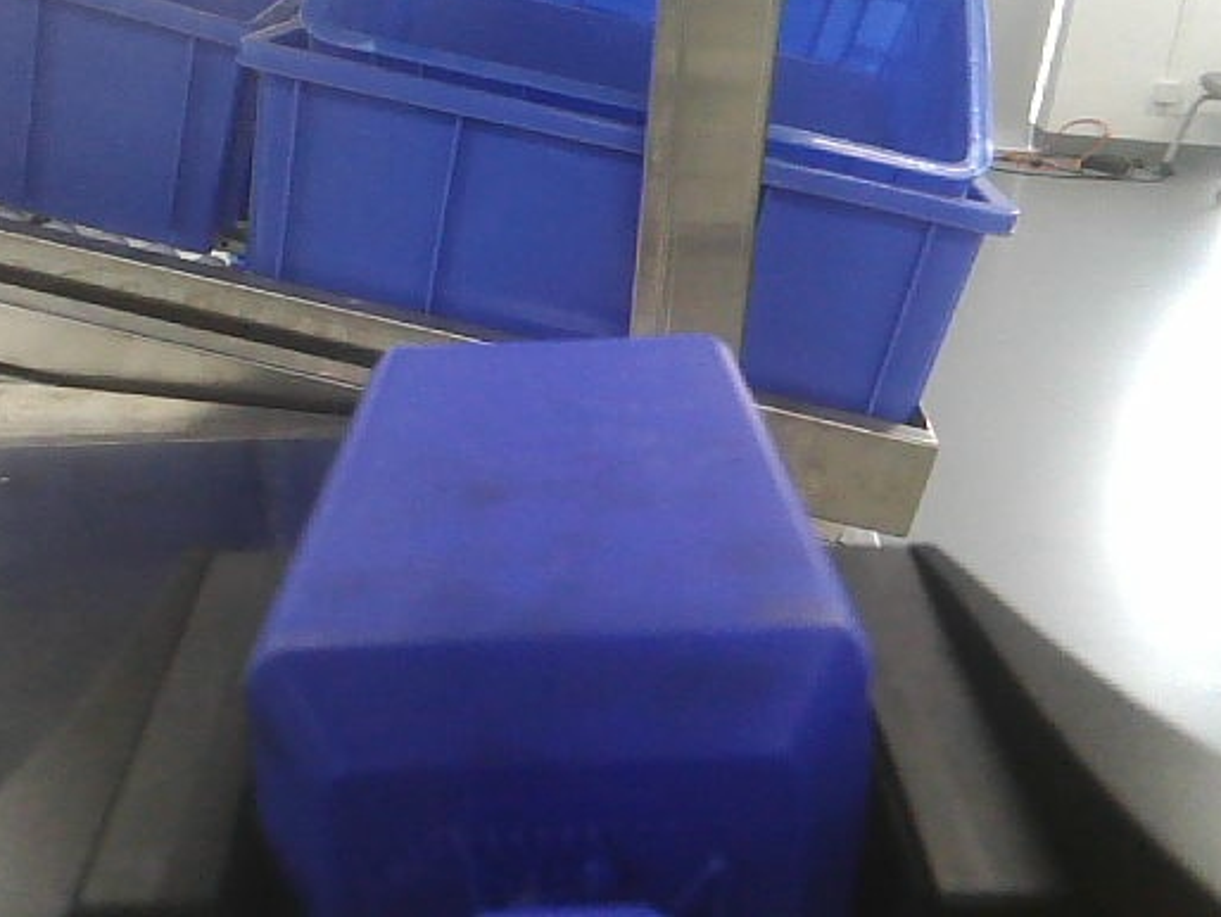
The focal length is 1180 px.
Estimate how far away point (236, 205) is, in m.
0.80
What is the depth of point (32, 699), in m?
0.45
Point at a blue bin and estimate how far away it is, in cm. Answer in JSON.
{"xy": [557, 673], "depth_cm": 7.3}
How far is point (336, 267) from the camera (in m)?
0.74
